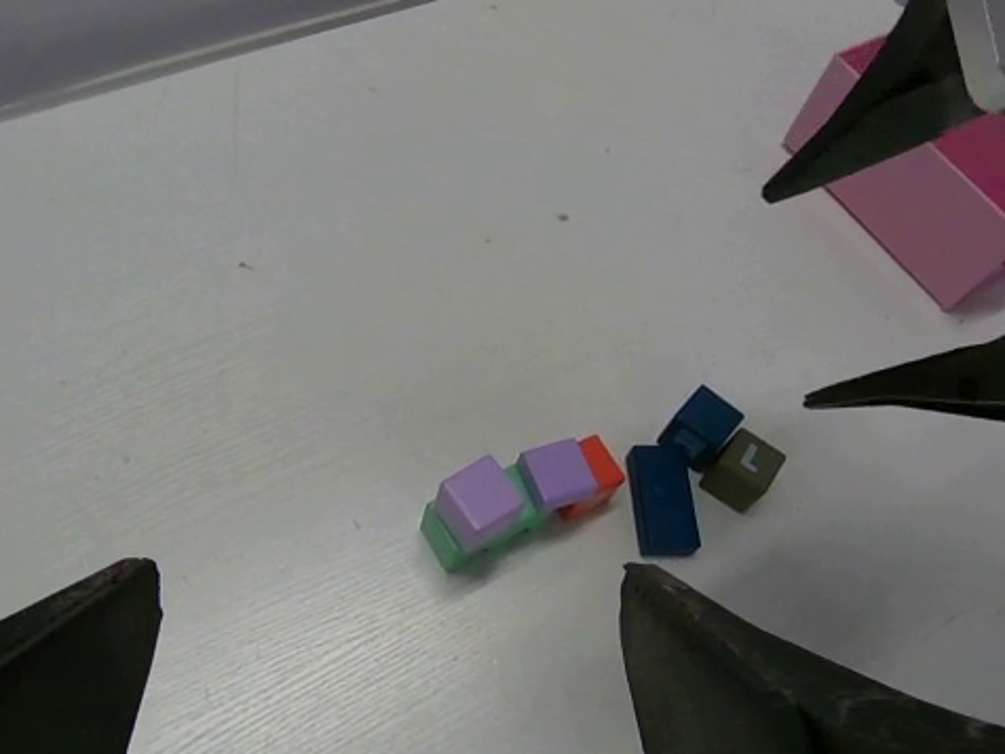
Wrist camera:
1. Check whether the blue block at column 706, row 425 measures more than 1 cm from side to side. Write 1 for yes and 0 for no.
1
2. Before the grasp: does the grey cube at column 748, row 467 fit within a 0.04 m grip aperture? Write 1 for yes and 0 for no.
1
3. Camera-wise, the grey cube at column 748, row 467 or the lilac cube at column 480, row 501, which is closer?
The lilac cube.
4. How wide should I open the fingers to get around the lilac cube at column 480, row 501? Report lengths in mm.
Approx. 35 mm.
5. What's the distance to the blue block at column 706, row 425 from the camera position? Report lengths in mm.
Approx. 446 mm.
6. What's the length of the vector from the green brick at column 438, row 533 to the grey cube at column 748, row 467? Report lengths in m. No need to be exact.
Approx. 0.17 m.
